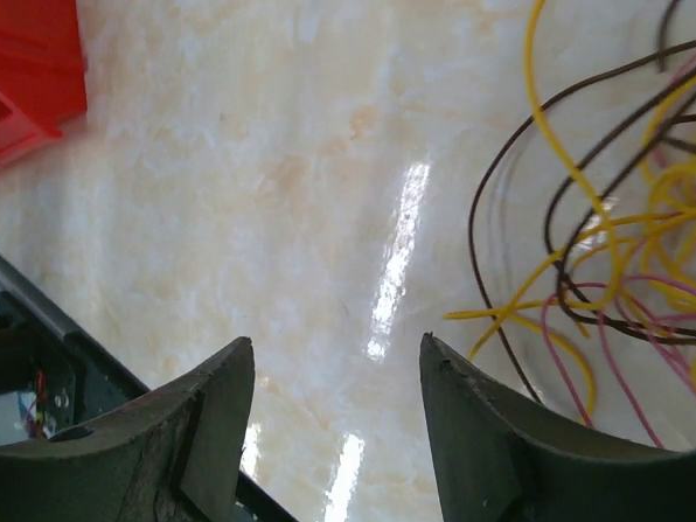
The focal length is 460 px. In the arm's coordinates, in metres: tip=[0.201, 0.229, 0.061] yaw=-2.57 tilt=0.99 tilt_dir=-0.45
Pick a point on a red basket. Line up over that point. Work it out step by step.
Red basket: at (28, 51)
Going straight down, the gripper lands at: (417, 325)
Error right in the picture: about -0.276 m
Error up in the picture: about 0.162 m
Picture right, in the arm's axes = (cos(yaw), sin(yaw)) = (cos(-2.57), sin(-2.57)) = (-0.841, -0.541)
Picture up, in the arm's axes = (-sin(yaw), cos(yaw)) = (0.541, -0.841)
Move = error right * picture right + error up * picture up = -0.276 * (-0.841, -0.541) + 0.162 * (0.541, -0.841) = (0.320, 0.013) m
Target = tip + move = (0.201, 0.229) + (0.320, 0.013) = (0.521, 0.242) m
Length of the move = sqrt(0.320^2 + 0.013^2) = 0.320 m
Lined up before moving (within 0.02 m)? 0.320 >= 0.02, so no
